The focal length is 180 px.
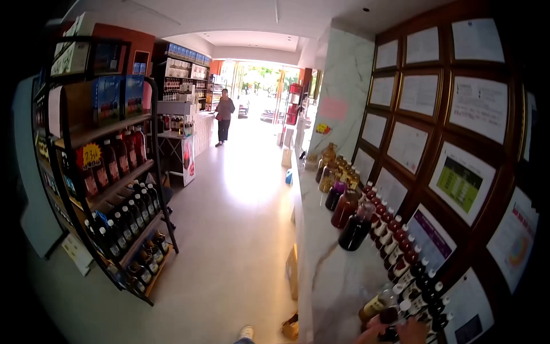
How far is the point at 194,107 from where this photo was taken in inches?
114.95

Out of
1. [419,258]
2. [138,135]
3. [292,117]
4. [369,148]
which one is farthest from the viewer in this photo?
[292,117]

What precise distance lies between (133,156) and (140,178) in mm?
730

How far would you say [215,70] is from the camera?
170.90 inches

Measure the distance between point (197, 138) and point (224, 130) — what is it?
0.951m

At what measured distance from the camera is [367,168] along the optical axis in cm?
142.5

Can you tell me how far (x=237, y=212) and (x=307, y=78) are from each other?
3.410m

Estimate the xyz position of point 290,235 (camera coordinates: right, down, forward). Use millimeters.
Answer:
(208, 902, 2212)

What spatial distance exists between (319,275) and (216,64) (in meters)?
5.338

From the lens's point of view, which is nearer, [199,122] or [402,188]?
[402,188]

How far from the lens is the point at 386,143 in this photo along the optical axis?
3.838 feet

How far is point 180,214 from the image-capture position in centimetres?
187.3

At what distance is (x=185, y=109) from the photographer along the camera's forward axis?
2027 mm

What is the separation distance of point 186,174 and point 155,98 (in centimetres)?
172.1

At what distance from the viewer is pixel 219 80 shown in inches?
187.56

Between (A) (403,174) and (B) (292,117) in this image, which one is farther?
(B) (292,117)

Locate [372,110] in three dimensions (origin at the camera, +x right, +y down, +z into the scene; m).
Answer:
(0.895, -0.519, 1.380)

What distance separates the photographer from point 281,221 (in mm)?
2255

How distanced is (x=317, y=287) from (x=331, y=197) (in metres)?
0.667

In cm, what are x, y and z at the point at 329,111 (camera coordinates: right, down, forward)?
(54.2, -54.3, 162.9)

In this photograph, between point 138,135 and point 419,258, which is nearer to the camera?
point 419,258

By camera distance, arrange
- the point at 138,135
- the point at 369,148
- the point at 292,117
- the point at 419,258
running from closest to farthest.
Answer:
the point at 419,258, the point at 138,135, the point at 369,148, the point at 292,117

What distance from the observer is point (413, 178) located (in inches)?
32.85
